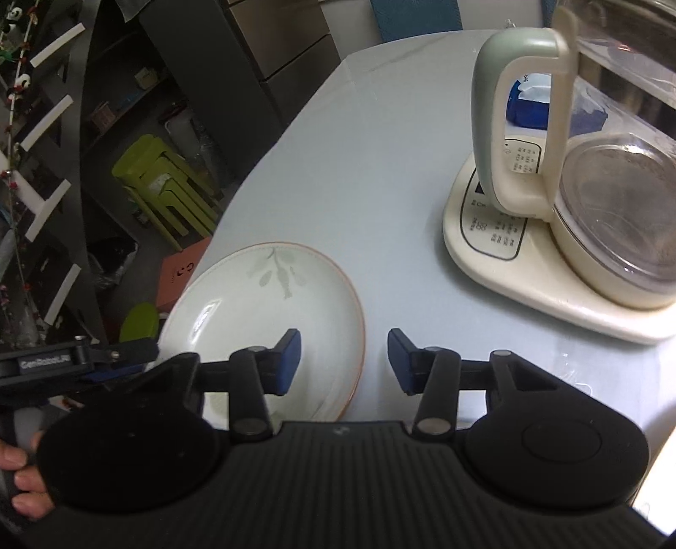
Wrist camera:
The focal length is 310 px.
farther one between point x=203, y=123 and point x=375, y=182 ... point x=203, y=123
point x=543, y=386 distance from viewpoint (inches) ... 3
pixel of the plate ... x=254, y=304
